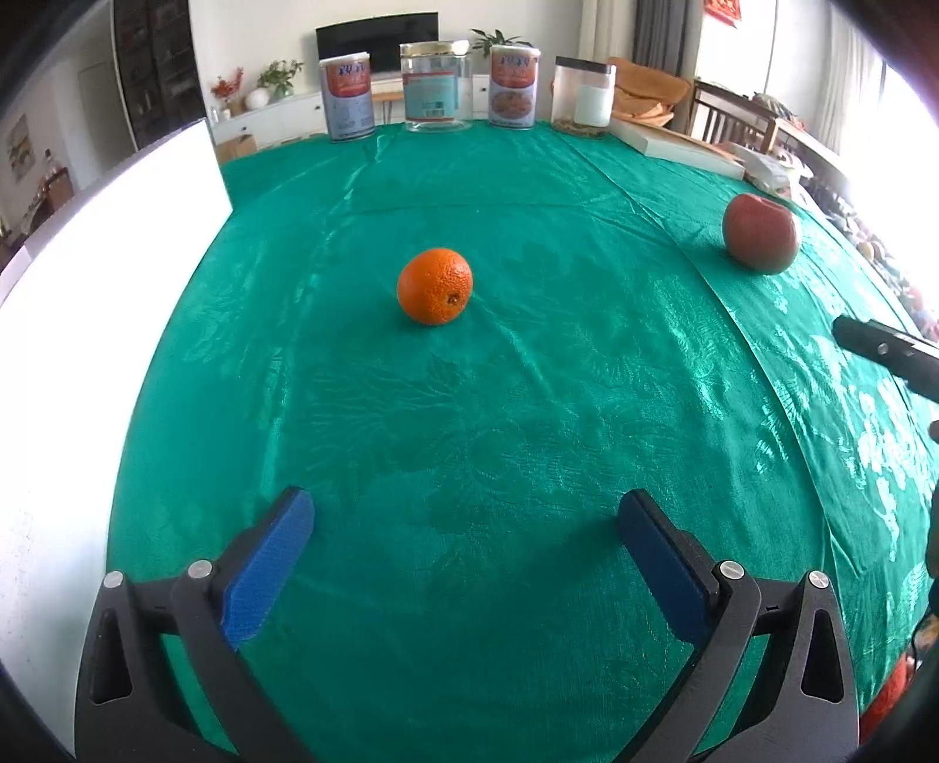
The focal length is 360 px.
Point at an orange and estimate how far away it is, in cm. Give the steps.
Location: (435, 286)
Edges: (407, 315), (464, 258)
Size in the image = √((464 − 407)² + (315 − 258)²) = 81 px
Actual size ≈ 3.3 cm
Distance = focal length × actual size / size in the image = 360 × 3.3 / 81 = 14.7 cm
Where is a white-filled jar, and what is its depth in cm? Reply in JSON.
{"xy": [584, 94], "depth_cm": 33.4}
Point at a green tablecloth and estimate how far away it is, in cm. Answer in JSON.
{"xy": [529, 411], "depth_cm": 13.4}
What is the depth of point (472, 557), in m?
0.103
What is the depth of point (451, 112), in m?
0.346
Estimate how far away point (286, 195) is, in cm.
26.3
